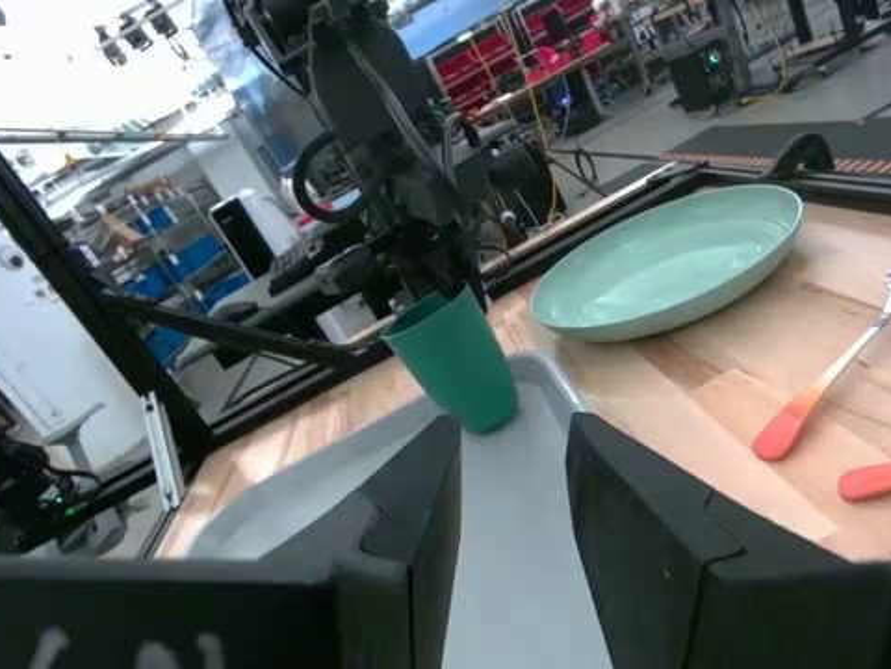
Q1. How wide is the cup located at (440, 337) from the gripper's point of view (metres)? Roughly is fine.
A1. About 0.07 m

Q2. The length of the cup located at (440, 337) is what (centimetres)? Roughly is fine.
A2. About 12 cm

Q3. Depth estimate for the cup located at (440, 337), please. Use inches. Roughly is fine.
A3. About 18 in

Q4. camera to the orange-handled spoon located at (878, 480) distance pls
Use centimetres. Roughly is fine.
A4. About 28 cm

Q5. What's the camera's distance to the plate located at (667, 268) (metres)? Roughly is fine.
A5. About 0.62 m

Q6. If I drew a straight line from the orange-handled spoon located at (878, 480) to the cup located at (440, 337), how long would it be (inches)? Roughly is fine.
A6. About 11 in

